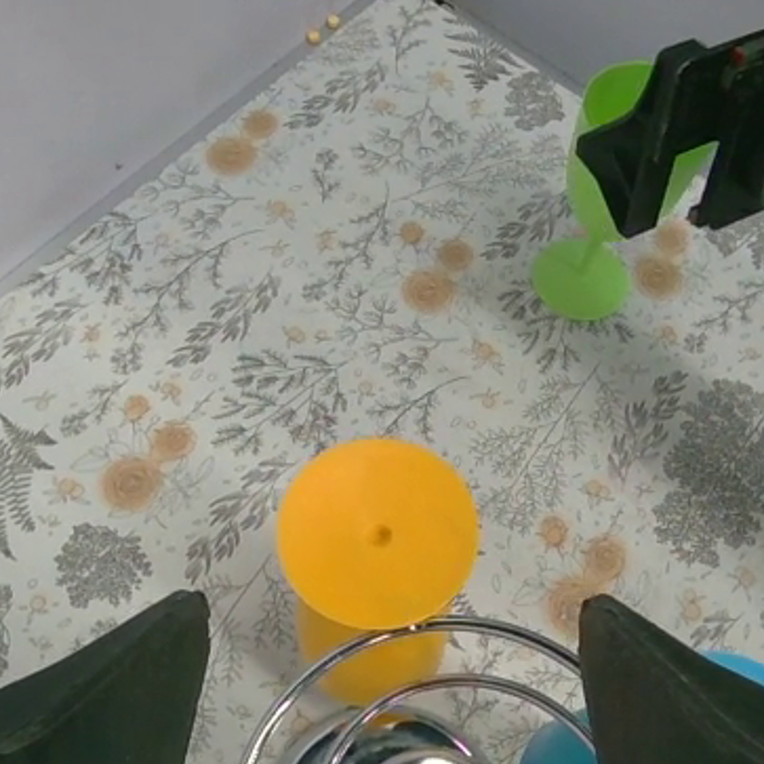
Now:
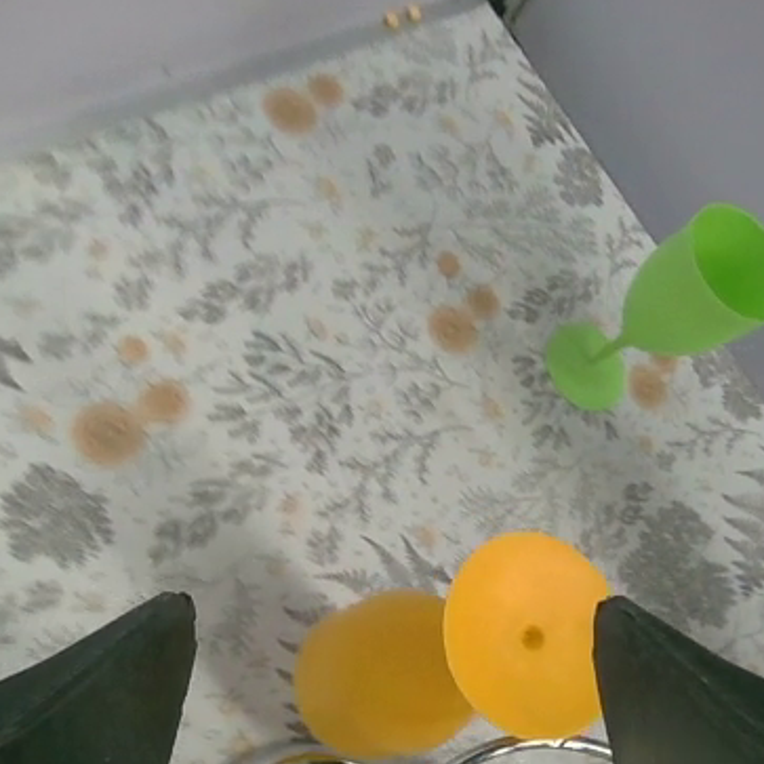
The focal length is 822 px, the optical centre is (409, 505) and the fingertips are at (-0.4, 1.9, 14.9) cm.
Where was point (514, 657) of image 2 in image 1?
[362, 559]
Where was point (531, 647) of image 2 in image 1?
[381, 544]
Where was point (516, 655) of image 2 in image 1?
[364, 555]
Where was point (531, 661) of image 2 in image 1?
[381, 557]
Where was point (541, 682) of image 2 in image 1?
[394, 576]
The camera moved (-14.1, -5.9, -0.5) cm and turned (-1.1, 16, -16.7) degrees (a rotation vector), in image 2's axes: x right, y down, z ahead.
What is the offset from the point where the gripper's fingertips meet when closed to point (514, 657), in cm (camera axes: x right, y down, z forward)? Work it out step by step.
Same point in image 1: (362, 559)
Lens distortion: small
Corrected for the turn = (362, 559) rotated by (1.1, -16, 16.7) degrees = (113, 495)
Shift in x = 113 - 514 = -401 px
Pixels from centre = 113 - 409 = -296 px
Depth = (focal length × move right - pixels from centre × move ahead) / shift = (822 × (-14.1) - (-296) × (-0.5)) / (-401) = (-11590.2 - 148) / (-401) = -11738.2 / (-401) = 29.3 cm
Right of the camera = (x - centre x) × depth / focal length = (514 - 409) × 29.3 / 822 = 3.7 cm
Down from the camera = (y - centre y) × depth / focal length = (657 - 505) × 29.3 / 822 = 5.4 cm
From the fingertips = (right, down, depth) - fingertips = (3.7, 5.4, 29.3) - (-0.4, 1.9, 14.9) = (4.1, 3.5, 14.4) cm
Between the fingers? no
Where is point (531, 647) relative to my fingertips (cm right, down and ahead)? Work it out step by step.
Same point in image 1: (381, 544)
Lens distortion: small
Corrected for the turn = (381, 544) rotated by (1.1, -16, 16.7) degrees = (138, 485)
Shift in x = 138 - 531 = -393 px
Pixels from centre = 138 - 409 = -271 px
Depth = (focal length × move right - pixels from centre × move ahead) / shift = (822 × (-14.1) - (-271) × (-0.5)) / (-393) = (-11590.2 - 135.5) / (-393) = -11725.7 / (-393) = 29.8 cm
Right of the camera = (x - centre x) × depth / focal length = (531 - 409) × 29.8 / 822 = 4.4 cm
Down from the camera = (y - centre y) × depth / focal length = (647 - 505) × 29.8 / 822 = 5.1 cm
From the fingertips = (right, down, depth) - fingertips = (4.4, 5.1, 29.8) - (-0.4, 1.9, 14.9) = (4.8, 3.2, 14.9) cm
Between the fingers? no
